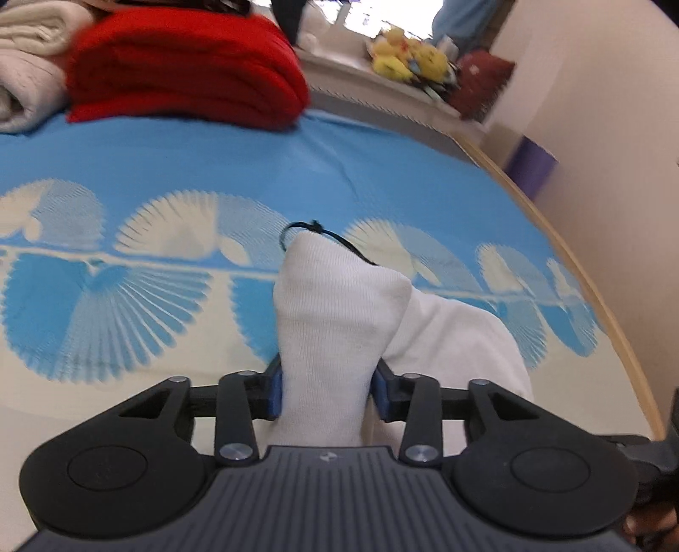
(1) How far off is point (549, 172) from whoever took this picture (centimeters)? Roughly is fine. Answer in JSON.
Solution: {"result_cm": 113}
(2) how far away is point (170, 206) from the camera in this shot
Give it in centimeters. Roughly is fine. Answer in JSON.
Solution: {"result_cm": 40}
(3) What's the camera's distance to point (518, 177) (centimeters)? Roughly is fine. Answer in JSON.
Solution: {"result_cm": 119}
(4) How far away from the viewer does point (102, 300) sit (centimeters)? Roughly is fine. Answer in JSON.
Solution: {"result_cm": 27}
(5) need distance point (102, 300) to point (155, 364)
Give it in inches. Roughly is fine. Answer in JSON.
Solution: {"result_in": 4}
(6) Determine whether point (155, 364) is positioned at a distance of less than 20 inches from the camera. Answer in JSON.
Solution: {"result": true}
